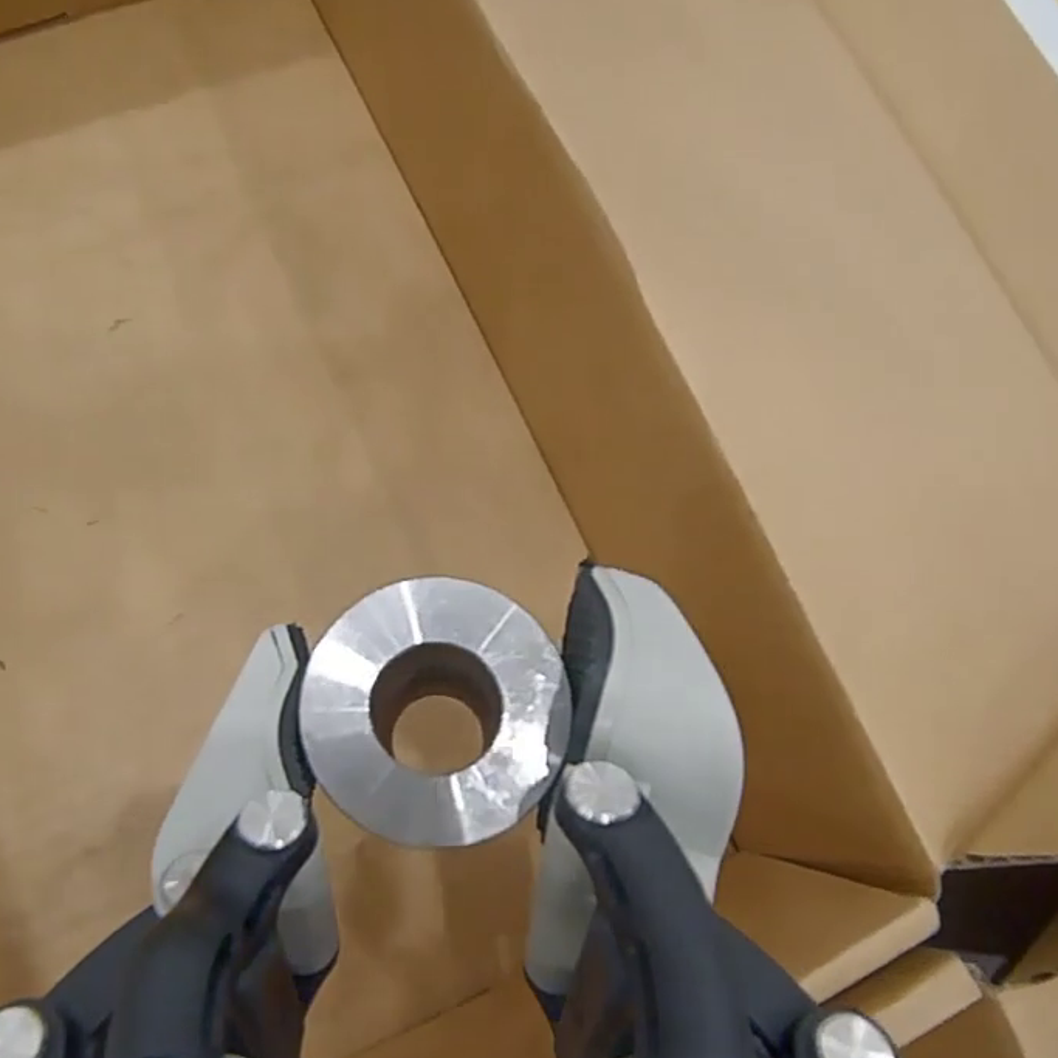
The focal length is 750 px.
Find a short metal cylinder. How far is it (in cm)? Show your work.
Location: (511, 679)
Opposite edges: (299, 712), (569, 712)
Apparent size = 569 - 299 = 270 px
Actual size ≈ 3.9 cm
Depth = focal length × actual size / apparent size = 750 × 3.9 / 270 = 10.8 cm
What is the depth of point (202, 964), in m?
0.07
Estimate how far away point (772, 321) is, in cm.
16.1
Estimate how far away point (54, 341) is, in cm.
20.2
